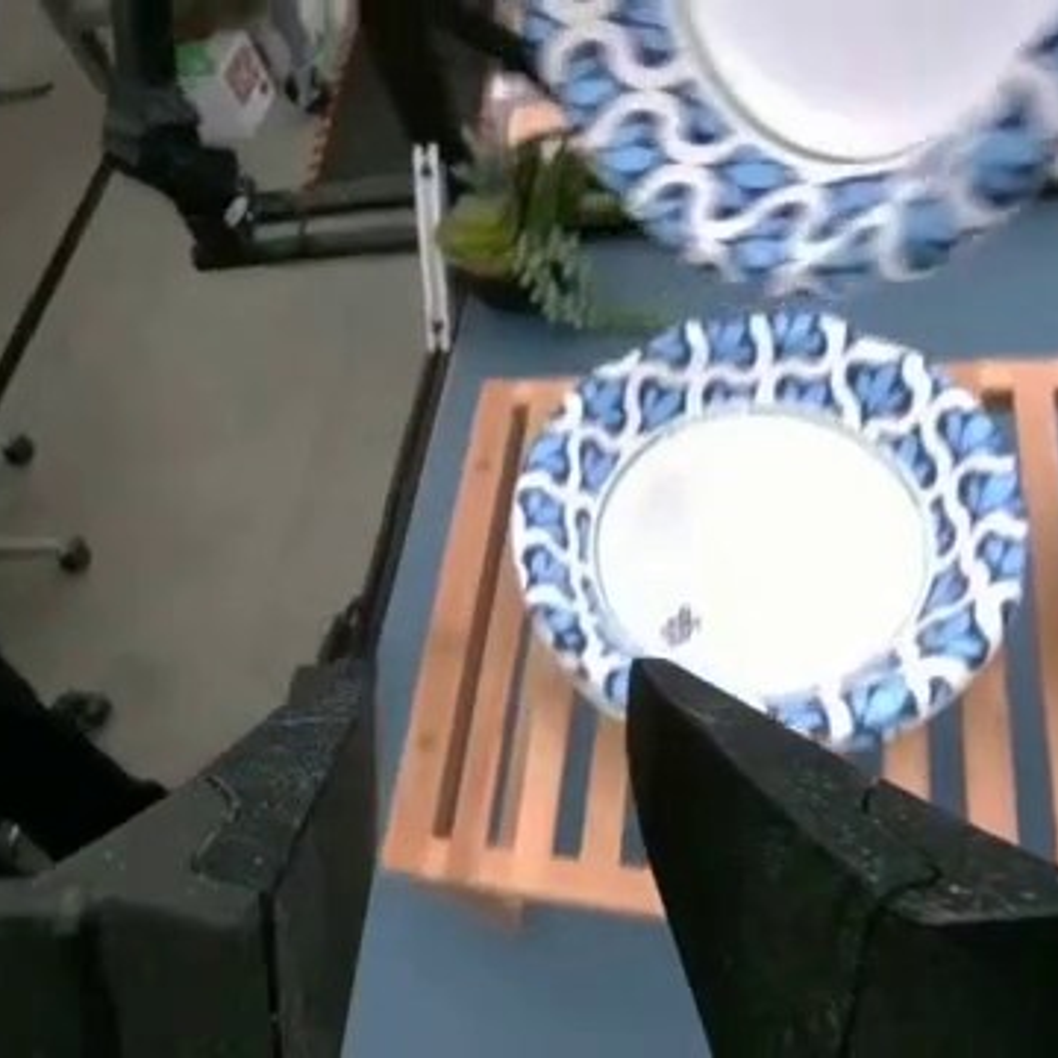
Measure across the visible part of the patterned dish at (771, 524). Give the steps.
True size ≈ 18.2 cm
Opposite edges: (514, 490), (1025, 554)
Size in the image = √((1025 − 514)² + (554 − 490)²) = 515 px
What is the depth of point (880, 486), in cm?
38.2
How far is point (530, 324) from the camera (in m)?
0.749
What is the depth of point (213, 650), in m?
1.797
